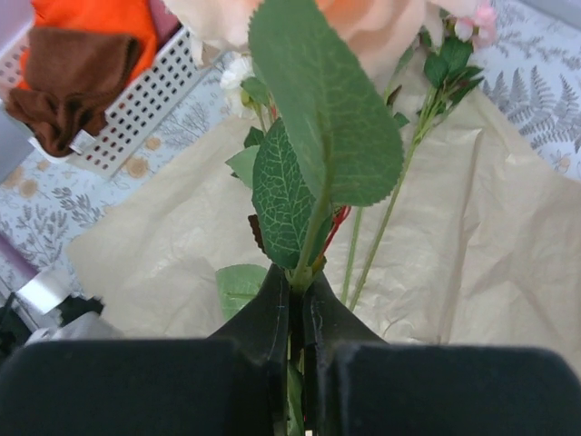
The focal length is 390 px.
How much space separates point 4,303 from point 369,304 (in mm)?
472

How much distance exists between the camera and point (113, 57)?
1.493 feet

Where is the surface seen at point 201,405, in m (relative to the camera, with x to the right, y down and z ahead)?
(-0.007, 0.015, 0.031)

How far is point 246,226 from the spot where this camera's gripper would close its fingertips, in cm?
32.7

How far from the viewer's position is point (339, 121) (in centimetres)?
7.5

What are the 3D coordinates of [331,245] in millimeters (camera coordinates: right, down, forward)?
(47, 31, 444)

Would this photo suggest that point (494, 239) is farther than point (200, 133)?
No

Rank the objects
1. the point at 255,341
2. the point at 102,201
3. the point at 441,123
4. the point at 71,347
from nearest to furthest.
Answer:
the point at 71,347 < the point at 255,341 < the point at 441,123 < the point at 102,201

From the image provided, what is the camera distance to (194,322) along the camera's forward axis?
44.2 cm

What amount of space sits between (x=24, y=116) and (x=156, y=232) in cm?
21.0

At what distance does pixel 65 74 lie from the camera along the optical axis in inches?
18.45

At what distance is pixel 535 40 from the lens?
1.508 ft

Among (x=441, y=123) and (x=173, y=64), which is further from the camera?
(x=173, y=64)

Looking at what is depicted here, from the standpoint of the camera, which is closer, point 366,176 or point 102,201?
point 366,176

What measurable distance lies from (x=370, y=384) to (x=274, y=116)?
17.96 inches

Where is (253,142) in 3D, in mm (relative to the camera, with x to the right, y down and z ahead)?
(-46, -95, 495)

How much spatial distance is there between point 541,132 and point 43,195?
64.0cm

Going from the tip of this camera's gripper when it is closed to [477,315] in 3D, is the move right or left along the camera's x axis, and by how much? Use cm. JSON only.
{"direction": "right", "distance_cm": 15.7}

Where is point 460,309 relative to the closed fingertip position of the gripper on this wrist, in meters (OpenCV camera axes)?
(0.147, 0.061, 0.192)

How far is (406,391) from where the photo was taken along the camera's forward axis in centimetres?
3.1

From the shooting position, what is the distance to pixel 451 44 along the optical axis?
44.1 cm

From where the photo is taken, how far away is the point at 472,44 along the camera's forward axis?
448 mm

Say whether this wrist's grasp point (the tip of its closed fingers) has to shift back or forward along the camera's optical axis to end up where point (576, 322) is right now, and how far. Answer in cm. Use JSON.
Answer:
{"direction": "forward", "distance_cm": 12.9}

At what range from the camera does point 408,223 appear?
0.430 metres

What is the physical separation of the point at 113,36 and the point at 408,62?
0.345m

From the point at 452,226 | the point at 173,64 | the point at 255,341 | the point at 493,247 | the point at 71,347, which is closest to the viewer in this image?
the point at 71,347

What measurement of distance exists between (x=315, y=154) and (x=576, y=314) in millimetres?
297
